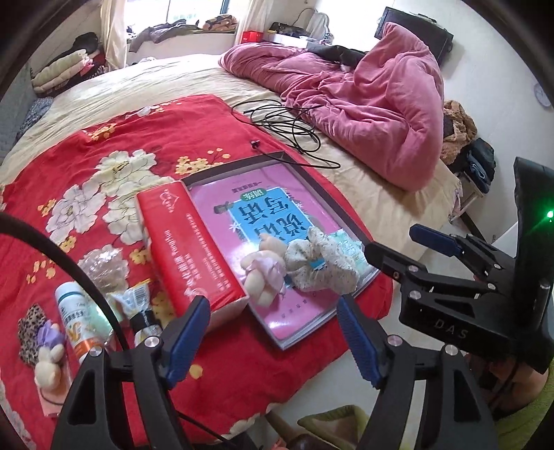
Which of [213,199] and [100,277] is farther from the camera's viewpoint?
[213,199]

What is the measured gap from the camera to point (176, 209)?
0.23 metres

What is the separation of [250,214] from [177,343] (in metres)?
0.28

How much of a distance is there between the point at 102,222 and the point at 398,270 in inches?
15.92

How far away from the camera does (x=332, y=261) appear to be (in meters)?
0.25

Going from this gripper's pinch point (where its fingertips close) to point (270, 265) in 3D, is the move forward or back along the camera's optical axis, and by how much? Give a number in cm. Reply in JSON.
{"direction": "forward", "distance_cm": 11.1}

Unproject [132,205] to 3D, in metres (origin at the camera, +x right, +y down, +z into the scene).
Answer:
(-0.249, -0.064, 0.306)

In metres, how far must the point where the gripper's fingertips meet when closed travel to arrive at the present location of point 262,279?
0.11

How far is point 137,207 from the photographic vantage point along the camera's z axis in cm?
21.7

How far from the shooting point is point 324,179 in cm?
42.4

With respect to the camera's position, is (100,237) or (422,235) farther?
(100,237)

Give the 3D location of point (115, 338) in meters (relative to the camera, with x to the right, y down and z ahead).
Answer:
(-0.187, 0.113, 0.178)

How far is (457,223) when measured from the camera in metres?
1.51

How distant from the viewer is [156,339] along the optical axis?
0.07 meters

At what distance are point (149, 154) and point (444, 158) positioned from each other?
5.870 feet

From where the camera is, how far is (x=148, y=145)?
39.8 cm

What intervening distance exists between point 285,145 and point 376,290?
0.38 meters

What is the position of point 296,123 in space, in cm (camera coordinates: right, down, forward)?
(6.7, -38.1, 60.1)

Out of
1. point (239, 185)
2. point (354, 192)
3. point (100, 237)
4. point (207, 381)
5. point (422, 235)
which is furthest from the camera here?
point (354, 192)

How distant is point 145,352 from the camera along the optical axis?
6.7 centimetres

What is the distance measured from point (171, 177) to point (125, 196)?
0.320ft

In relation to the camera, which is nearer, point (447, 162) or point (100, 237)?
point (100, 237)

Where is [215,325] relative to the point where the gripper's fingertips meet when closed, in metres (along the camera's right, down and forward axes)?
(-0.068, 0.060, 0.092)

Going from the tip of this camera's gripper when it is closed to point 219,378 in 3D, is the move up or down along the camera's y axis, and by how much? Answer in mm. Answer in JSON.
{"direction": "down", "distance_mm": 122}

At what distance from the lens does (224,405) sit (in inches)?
7.49

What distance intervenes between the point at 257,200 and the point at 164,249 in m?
0.20

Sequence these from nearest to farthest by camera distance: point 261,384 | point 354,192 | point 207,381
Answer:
1. point 207,381
2. point 261,384
3. point 354,192
